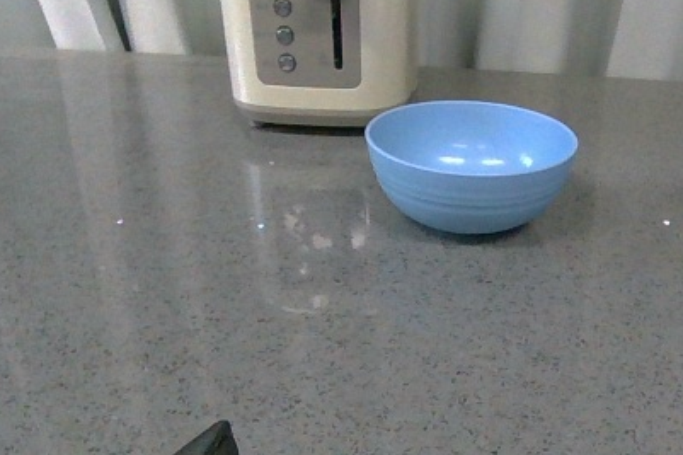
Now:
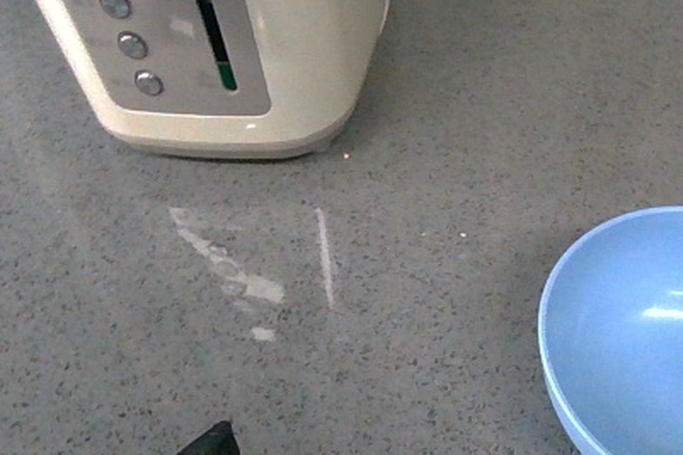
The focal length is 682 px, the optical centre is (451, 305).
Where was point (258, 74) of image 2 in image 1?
[357, 57]
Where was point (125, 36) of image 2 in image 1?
[281, 29]
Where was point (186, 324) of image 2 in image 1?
[305, 188]
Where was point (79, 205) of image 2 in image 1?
[220, 147]
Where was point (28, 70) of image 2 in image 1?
[170, 100]
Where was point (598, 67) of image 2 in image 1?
[559, 109]
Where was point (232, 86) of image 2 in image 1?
[339, 65]
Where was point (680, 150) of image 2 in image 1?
[617, 138]
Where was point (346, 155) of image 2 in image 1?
hidden
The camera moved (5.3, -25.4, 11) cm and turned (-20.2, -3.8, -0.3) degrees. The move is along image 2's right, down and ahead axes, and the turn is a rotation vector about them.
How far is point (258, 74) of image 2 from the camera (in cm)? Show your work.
In image 1: (357, 57)
Lens distortion: small
Corrected for the turn = (357, 57) rotated by (20.2, 3.8, 0.3) degrees = (389, -268)
Shift in y = -268 − 74 = -342 px
Pixels from centre = -268 − 305 = -573 px
Depth = (focal length × move down − pixels from centre × move ahead) ÷ shift = (682 × (-25.4) − (-573) × 11) ÷ (-342) = (-17322.8 − (-6303)) ÷ (-342) = -11019.8 ÷ (-342) = 32.2 cm
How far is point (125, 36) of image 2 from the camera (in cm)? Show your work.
In image 1: (281, 29)
Lens distortion: small
Corrected for the turn = (281, 29) rotated by (20.2, 3.8, 0.3) degrees = (295, -307)
Shift in y = -307 − 36 = -343 px
Pixels from centre = -307 − 305 = -612 px
Depth = (focal length × move down − pixels from centre × move ahead) ÷ shift = (682 × (-25.4) − (-612) × 11) ÷ (-343) = (-17322.8 − (-6732)) ÷ (-343) = -10590.8 ÷ (-343) = 30.9 cm
